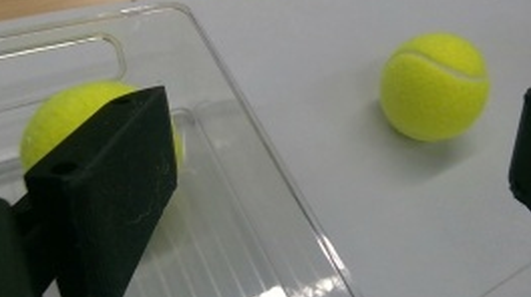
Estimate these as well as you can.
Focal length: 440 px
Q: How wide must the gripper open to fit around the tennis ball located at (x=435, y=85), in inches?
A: approximately 2.4in
